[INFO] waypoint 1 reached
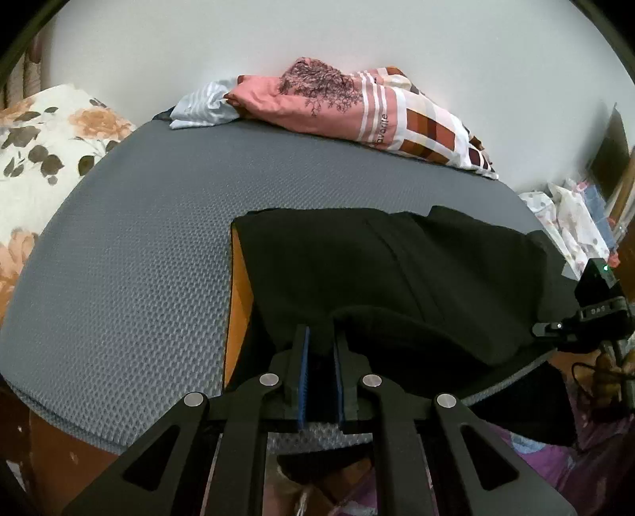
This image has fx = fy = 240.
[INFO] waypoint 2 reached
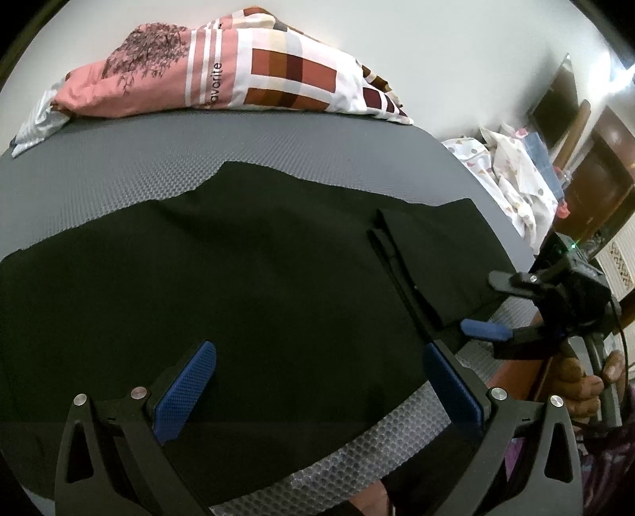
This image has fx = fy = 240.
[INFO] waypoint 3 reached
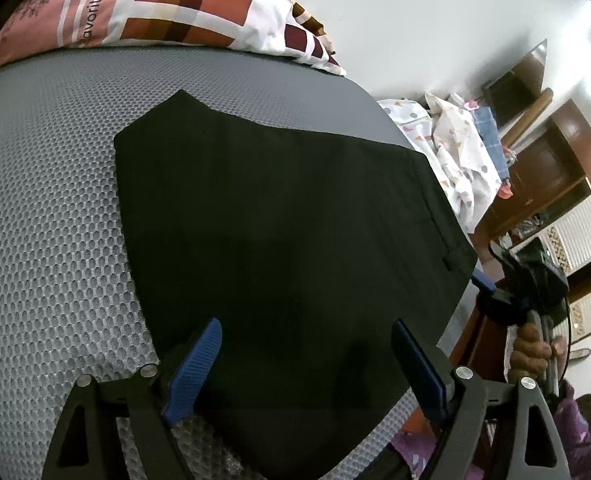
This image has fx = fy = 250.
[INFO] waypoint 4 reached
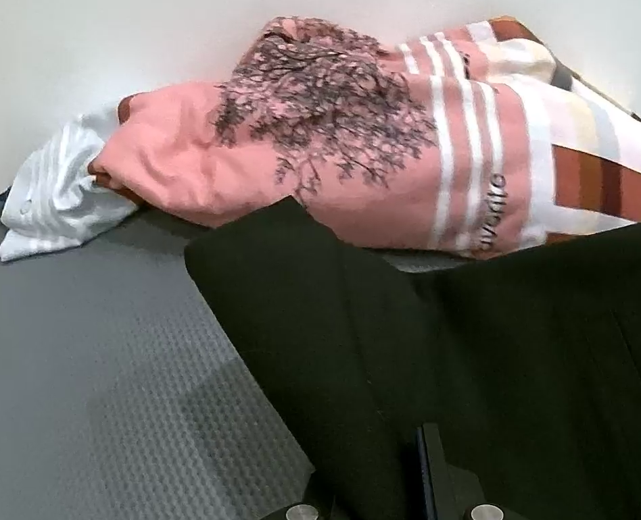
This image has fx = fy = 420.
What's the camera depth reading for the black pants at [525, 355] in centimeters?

16.1 centimeters

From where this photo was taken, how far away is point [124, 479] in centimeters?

18.1 centimeters

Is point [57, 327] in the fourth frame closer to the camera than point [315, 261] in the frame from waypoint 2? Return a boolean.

false

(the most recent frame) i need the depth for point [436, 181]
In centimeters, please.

28.5 centimeters

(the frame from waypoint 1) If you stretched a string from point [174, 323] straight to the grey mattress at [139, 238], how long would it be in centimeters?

11.0 centimeters

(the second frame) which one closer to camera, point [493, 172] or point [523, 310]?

point [523, 310]

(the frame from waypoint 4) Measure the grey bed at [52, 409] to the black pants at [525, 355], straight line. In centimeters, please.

26.6 centimeters

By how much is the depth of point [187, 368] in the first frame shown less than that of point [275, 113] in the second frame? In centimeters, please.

20.4 centimeters

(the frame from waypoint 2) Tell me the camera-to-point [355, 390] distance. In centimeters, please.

14.4 centimeters

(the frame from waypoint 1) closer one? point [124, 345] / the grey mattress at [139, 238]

point [124, 345]

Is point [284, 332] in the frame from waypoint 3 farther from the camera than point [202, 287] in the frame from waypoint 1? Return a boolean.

false

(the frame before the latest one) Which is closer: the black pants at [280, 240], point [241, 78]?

the black pants at [280, 240]

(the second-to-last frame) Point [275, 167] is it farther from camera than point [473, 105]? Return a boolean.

false

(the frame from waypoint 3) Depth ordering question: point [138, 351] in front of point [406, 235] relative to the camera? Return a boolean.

true

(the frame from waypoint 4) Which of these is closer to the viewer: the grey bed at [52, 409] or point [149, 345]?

the grey bed at [52, 409]

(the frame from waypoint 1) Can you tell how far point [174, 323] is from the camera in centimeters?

16.0 centimeters

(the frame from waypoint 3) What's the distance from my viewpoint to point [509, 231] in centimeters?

250.0 centimeters

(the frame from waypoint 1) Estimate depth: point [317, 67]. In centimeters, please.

40.2 centimeters

